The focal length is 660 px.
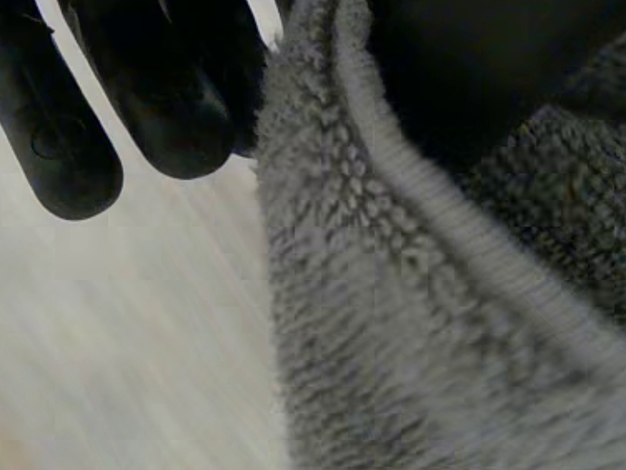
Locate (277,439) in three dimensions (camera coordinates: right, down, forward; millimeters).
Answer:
(-31, 173, 560)

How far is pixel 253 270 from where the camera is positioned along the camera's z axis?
601 millimetres

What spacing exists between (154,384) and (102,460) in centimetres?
7.0

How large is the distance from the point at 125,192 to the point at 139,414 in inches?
7.65

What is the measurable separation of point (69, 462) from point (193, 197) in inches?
9.76

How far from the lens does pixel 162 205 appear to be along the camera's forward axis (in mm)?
592

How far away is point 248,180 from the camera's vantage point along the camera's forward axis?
2.051 feet

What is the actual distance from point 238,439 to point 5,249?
0.253 metres

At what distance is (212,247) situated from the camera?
59.5cm

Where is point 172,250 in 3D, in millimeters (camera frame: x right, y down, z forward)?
(-127, 14, 582)

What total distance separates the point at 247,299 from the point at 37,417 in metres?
0.198

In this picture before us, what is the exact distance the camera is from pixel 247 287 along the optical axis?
1.949 ft

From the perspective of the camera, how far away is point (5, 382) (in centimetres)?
50.5

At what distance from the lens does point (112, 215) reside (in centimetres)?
57.4

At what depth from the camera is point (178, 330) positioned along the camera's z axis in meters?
0.562

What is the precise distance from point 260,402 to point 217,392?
0.127 ft

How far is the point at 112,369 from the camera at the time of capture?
1.754 ft

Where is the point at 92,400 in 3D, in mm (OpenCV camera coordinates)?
(-178, 134, 522)
